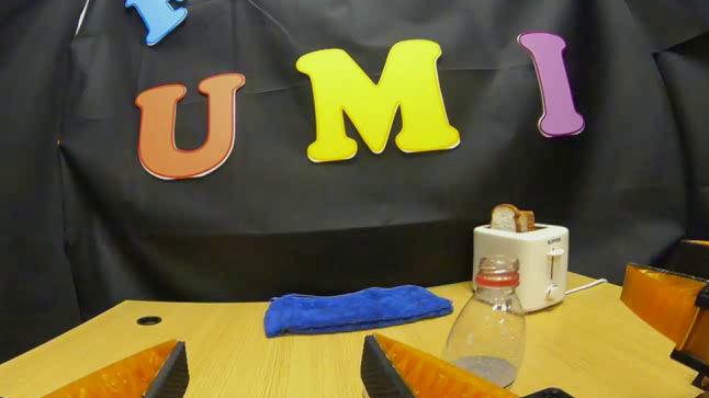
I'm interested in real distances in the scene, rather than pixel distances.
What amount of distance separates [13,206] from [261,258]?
0.69 meters

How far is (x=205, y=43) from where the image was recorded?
32.66 inches

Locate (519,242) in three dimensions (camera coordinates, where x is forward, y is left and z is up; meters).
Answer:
(0.565, -0.297, -0.086)

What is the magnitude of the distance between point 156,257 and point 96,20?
3.167ft

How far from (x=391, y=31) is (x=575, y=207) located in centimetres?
67.5

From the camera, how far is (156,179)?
777 millimetres

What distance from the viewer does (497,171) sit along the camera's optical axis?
75.9cm

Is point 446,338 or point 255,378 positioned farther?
point 446,338

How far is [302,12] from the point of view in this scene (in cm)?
80.8

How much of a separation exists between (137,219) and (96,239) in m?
0.18

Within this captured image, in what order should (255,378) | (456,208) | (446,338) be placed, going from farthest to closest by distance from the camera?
1. (456,208)
2. (446,338)
3. (255,378)

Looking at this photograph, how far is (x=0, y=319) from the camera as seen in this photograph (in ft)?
1.51

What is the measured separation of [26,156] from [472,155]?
1150 millimetres

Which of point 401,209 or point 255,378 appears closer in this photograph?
point 255,378

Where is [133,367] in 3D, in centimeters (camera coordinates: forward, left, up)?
(9.6, 7.8, -7.4)

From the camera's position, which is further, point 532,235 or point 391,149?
point 391,149

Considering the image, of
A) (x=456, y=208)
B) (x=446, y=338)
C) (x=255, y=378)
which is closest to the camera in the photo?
(x=255, y=378)

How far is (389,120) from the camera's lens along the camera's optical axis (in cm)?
77.6

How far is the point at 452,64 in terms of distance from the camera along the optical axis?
0.77 meters

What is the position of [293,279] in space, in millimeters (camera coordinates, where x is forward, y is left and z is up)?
(765, 134, -209)

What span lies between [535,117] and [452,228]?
0.37 metres

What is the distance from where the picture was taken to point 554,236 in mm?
546

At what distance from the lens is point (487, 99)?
0.76 m
